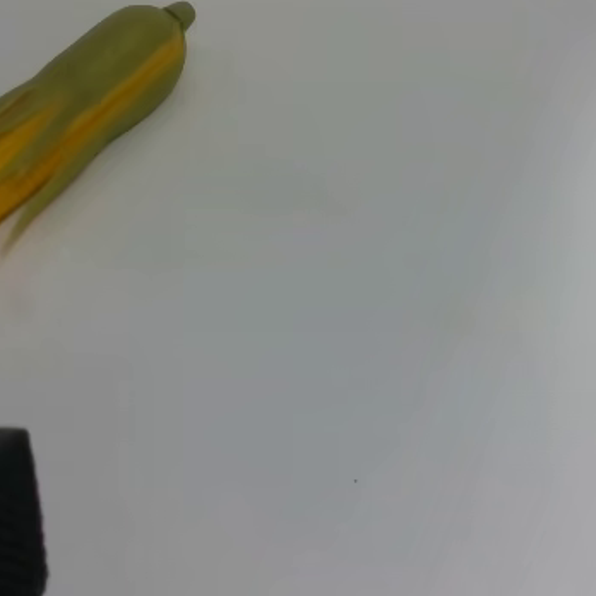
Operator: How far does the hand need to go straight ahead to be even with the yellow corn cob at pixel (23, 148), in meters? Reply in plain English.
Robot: 0.363m in the pointing direction.
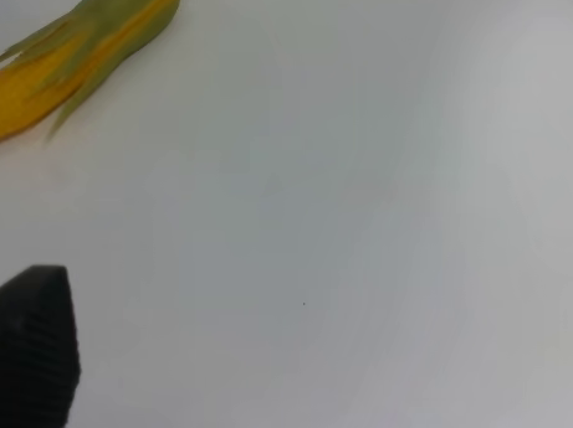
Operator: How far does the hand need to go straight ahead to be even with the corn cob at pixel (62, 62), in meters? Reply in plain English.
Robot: 0.363m in the pointing direction.
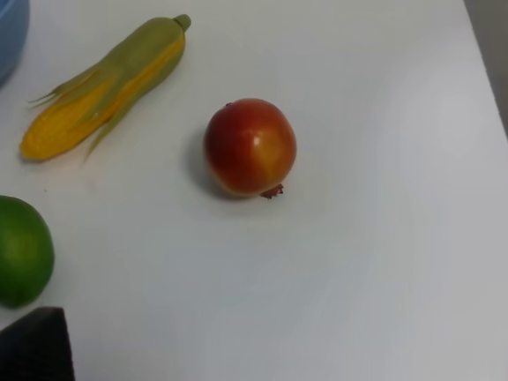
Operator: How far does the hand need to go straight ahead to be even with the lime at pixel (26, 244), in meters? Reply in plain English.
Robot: 0.231m in the pointing direction.
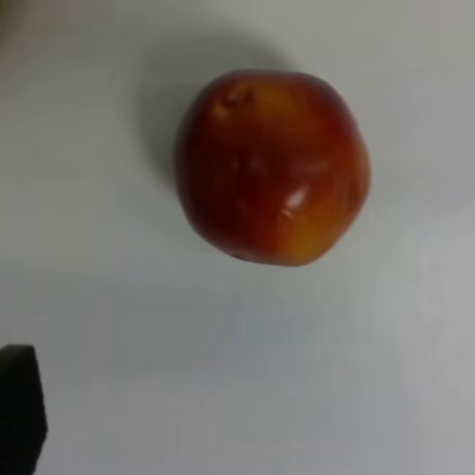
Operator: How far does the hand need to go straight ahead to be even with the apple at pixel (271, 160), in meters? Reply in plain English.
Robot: 0.089m in the pointing direction.
